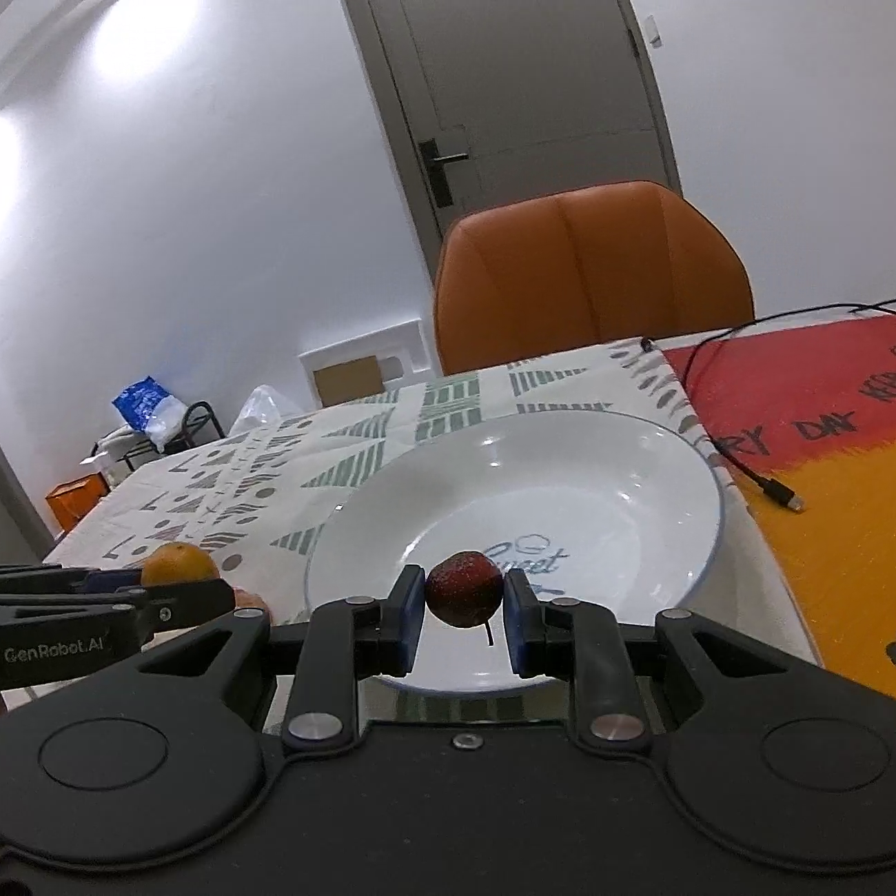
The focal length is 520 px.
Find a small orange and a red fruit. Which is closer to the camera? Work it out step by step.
Small orange: pixel (178, 561), depth: about 19.2 cm
Red fruit: pixel (466, 583), depth: about 12.6 cm
Compare the depths: 12.6 < 19.2
Answer: red fruit
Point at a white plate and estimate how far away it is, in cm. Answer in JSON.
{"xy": [608, 511], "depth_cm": 27.2}
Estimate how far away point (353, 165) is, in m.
1.466
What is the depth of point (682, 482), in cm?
23.6
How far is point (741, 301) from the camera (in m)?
0.654
